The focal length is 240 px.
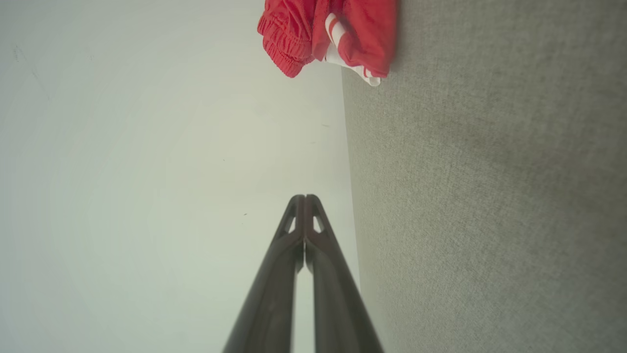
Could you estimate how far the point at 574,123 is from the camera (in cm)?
7.4

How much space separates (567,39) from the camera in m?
0.071

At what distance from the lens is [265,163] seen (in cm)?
52.4

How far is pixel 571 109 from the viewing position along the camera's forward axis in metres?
0.074

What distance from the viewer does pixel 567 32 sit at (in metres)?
0.071

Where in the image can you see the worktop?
[489, 196]

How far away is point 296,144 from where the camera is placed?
51.5cm

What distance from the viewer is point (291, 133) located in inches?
19.96

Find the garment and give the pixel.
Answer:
(338,34)
